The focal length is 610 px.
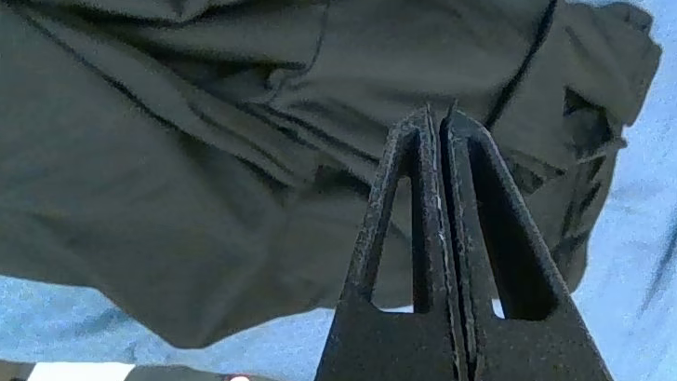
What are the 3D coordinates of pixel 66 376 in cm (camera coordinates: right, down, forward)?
(-28.5, 19.5, 67.1)

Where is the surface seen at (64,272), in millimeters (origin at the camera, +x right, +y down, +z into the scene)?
(-109, 32, 253)

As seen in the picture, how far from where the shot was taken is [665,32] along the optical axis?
397mm

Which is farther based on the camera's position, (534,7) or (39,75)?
(534,7)

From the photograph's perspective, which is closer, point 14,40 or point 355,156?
point 14,40

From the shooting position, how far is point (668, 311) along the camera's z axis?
577 mm

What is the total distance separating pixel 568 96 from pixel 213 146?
0.690 ft

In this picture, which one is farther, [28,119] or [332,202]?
[332,202]

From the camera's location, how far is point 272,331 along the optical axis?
352 millimetres

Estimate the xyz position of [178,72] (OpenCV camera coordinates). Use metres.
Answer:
(-0.058, -0.043, 0.223)

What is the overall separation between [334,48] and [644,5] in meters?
0.255

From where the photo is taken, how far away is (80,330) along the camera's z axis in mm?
287

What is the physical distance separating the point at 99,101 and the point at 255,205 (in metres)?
0.071

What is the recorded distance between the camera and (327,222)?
28.5cm

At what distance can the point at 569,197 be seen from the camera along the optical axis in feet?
1.173

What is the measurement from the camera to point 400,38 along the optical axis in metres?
0.253

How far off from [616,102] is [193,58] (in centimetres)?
25.2

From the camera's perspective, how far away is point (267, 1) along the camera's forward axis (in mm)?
233

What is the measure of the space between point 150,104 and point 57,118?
0.099 ft

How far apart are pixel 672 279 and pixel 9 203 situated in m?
0.557

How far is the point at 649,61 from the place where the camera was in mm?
362
